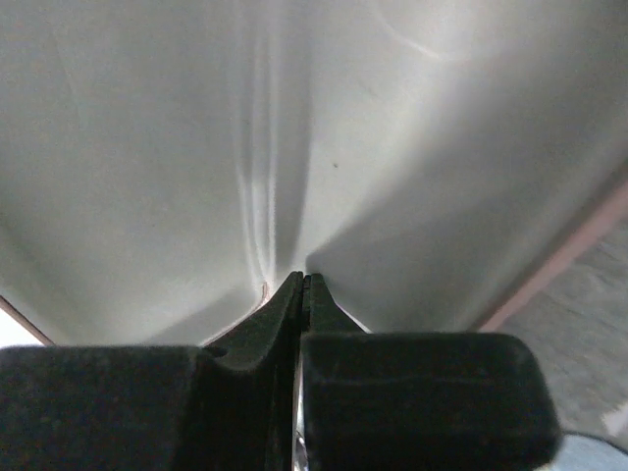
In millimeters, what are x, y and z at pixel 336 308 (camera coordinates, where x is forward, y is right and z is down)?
(103, 4, 20)

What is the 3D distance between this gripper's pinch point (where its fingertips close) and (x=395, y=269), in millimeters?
51

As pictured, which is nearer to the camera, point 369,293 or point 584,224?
point 584,224

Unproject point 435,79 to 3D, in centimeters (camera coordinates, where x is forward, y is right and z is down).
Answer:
(7.4, 2.2, -2.9)

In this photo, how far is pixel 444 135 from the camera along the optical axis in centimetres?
7.8

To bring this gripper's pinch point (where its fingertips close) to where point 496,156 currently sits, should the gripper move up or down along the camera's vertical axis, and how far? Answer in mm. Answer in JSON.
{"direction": "up", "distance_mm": 31}

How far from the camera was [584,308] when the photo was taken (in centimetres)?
6.9

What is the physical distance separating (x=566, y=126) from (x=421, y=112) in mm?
28

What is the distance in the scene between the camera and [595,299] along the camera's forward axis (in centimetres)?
6.7

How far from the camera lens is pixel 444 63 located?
2.79 inches

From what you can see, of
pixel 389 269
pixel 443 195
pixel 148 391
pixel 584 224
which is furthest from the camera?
pixel 389 269

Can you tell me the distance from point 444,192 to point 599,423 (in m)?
0.057

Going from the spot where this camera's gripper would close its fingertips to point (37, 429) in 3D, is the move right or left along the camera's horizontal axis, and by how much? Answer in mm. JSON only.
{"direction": "left", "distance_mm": 19}

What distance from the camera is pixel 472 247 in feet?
0.273

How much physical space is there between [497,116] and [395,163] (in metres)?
0.027

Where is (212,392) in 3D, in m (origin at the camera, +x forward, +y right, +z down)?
(0.038, -0.011, 0.016)

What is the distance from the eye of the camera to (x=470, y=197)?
0.079 m

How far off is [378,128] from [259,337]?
5.5 centimetres

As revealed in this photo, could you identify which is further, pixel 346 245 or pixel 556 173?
pixel 346 245

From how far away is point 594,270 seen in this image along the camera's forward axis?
65 millimetres

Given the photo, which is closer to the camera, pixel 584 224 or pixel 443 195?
pixel 584 224

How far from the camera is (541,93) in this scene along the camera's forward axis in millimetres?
61

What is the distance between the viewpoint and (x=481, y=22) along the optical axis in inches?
2.49

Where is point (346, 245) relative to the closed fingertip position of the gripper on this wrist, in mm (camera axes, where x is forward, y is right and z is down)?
(-33, 11, -13)

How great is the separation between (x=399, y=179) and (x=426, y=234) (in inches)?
0.57

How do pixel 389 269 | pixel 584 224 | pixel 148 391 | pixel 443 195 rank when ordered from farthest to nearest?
pixel 389 269 > pixel 443 195 > pixel 584 224 > pixel 148 391

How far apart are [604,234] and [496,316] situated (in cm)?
3.3
